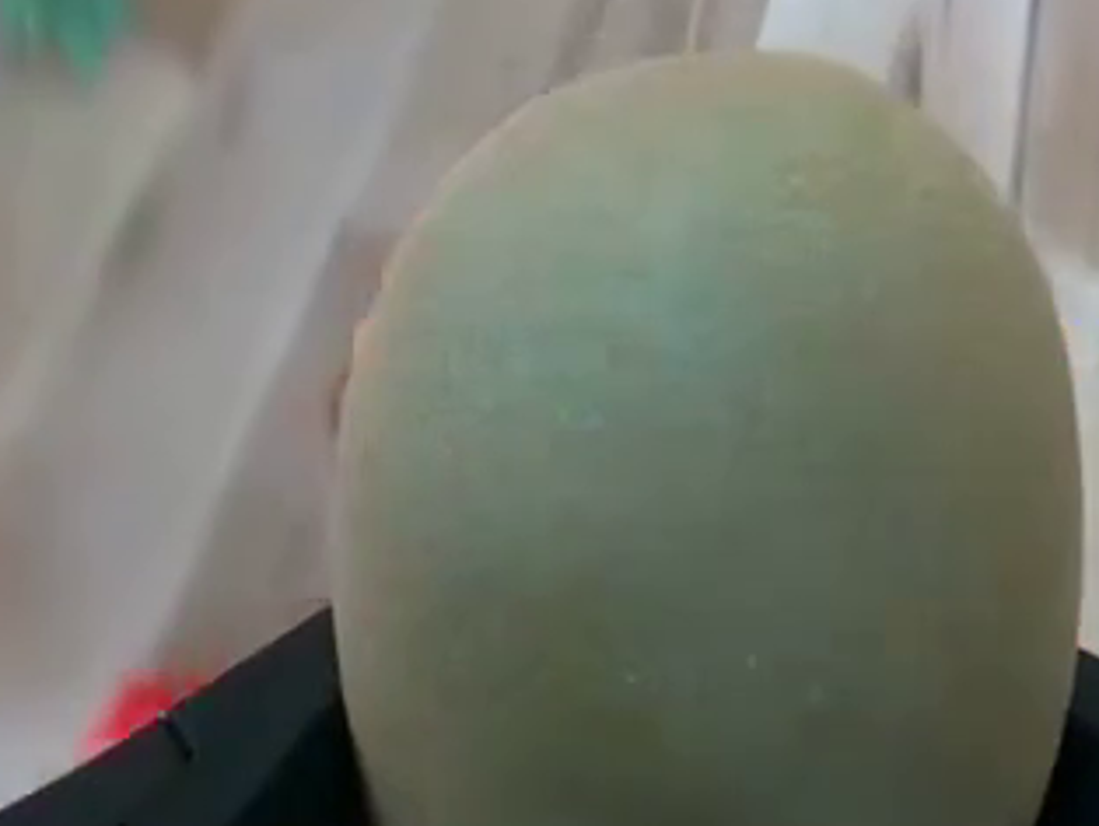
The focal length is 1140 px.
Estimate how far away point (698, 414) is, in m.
0.07
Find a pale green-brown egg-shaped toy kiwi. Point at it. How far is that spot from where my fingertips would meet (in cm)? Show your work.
Where the fingertips would meet: at (661, 651), depth ≈ 11.0 cm
Pale green-brown egg-shaped toy kiwi: at (708, 516), depth ≈ 6.6 cm
Forward = object depth - fingertip depth = 6.6 - 11.0 = -4.4 cm
Right of the fingertips ≈ -0.1 cm
Down from the fingertips ≈ -1.5 cm
Total distance = √(forward² + right² + down²) = √((-4.4)² + (-0.1)² + (-1.5)²) = 4.6 cm
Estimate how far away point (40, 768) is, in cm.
21.8
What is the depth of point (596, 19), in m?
0.32
